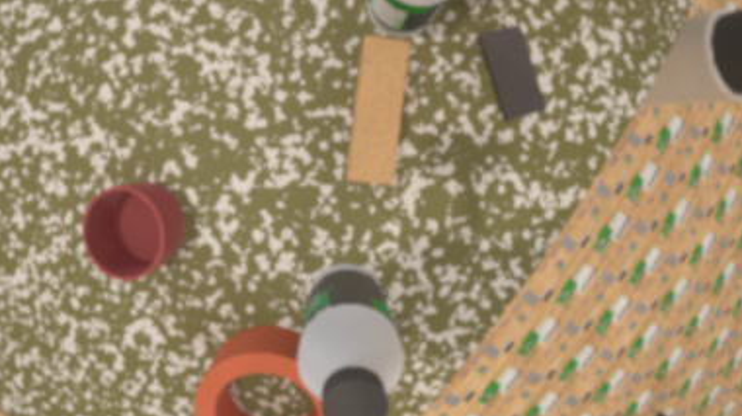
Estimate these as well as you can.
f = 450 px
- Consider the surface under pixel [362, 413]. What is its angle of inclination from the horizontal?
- 0 degrees.
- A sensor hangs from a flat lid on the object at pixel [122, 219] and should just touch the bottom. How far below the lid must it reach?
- 4 centimeters.
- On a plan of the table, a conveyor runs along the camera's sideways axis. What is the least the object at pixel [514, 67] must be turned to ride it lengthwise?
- 71 degrees.
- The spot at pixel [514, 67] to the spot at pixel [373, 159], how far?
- 13 centimeters.
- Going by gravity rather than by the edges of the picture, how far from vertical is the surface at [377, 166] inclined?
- 90 degrees.
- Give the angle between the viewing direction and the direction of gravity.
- 9 degrees.
